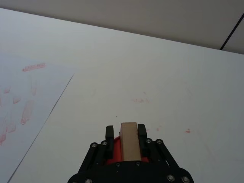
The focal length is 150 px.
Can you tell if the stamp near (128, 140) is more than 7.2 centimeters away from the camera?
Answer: yes
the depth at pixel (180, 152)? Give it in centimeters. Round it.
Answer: 20 centimeters.
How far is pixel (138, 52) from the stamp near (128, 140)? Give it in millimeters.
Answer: I'd say 218 millimeters.
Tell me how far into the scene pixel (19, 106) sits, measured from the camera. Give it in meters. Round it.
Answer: Its depth is about 0.23 meters.
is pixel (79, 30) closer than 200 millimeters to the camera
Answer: no
